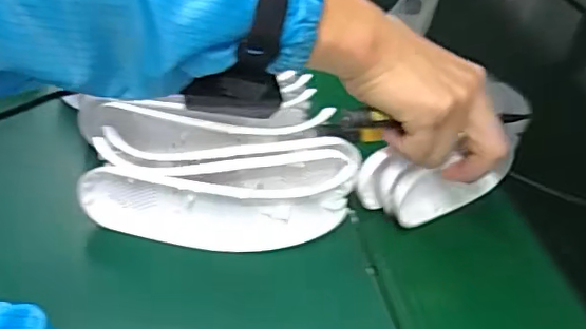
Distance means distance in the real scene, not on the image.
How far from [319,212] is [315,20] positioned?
146mm

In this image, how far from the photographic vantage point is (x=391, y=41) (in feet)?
1.34

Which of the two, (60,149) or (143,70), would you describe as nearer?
(143,70)

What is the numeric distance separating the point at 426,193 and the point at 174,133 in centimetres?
20.8

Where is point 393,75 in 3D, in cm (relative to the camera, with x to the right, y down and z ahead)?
(6.3, -5.7, 40.6)

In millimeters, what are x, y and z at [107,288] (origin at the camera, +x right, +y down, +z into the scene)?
(-144, 96, 440)

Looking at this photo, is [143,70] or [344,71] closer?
[143,70]

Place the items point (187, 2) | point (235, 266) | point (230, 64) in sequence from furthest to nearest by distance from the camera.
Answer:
1. point (235, 266)
2. point (230, 64)
3. point (187, 2)

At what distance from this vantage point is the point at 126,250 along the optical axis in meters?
0.43

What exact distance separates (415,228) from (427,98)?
124 mm

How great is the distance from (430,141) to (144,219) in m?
0.22

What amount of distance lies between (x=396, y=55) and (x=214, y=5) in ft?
0.42

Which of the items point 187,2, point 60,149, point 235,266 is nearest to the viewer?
point 187,2

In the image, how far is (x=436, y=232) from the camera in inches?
19.11

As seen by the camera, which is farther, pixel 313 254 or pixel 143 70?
pixel 313 254

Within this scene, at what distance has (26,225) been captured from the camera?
545 mm

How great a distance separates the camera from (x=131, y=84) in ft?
1.25

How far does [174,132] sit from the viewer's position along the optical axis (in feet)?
1.57

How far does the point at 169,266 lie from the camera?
437mm

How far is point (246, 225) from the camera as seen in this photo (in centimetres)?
45.6

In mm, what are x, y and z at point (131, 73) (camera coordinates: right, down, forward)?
(-101, -56, 365)

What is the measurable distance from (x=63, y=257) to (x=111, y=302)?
0.15m

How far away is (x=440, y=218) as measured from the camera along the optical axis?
0.49m
